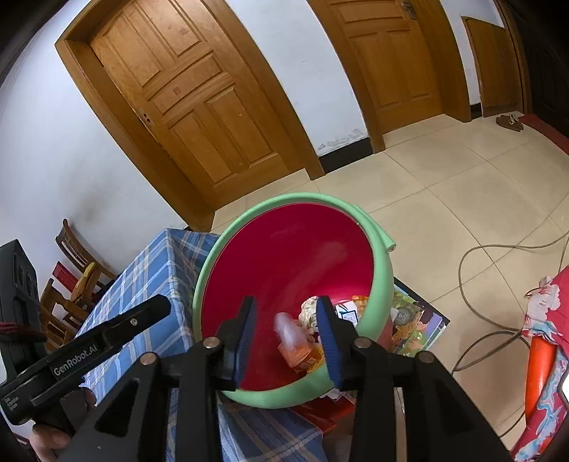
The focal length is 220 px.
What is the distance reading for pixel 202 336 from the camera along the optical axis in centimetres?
24.1

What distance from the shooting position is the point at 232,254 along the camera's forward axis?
1.026 feet

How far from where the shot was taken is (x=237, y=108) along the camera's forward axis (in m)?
1.14

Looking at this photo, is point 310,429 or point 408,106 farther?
point 408,106

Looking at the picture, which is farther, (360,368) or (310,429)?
(310,429)

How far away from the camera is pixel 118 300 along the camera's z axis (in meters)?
0.34

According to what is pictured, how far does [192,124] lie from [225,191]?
56.5 centimetres

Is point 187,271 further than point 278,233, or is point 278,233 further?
point 187,271

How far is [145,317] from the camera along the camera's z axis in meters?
0.13

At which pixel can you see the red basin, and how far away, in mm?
(285, 256), 347 mm

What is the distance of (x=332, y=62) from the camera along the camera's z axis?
0.82 metres

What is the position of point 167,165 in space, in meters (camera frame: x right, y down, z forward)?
(-0.801, -0.559, 1.257)

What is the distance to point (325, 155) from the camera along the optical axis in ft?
3.98

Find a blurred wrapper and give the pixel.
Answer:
(288, 332)

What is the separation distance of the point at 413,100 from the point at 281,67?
1024 mm

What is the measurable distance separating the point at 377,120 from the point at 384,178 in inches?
15.36

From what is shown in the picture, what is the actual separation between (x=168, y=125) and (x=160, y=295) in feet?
4.86

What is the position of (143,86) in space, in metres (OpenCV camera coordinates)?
(-0.924, -1.050, 0.906)

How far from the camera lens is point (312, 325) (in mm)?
392
